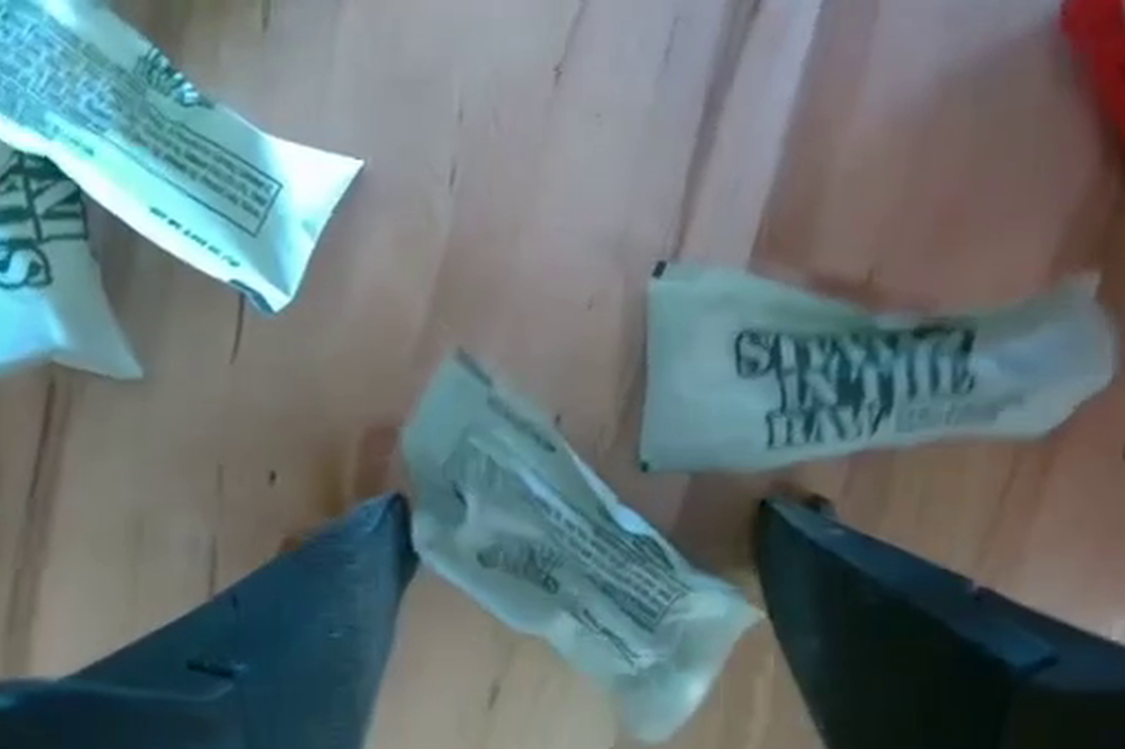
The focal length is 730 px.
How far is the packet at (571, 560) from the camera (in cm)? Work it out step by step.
Physical size ≈ 5.8 cm
Edges: (407, 425), (714, 679)
Size in pixels = √((714 − 407)² + (679 − 425)²) = 398 px
Depth = focal length × physical size ÷ size in pixels = 730 × 5.8 ÷ 398 = 10.6 cm
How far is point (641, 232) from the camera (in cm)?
10.3
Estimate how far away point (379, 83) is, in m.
0.100
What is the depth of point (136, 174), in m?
0.084
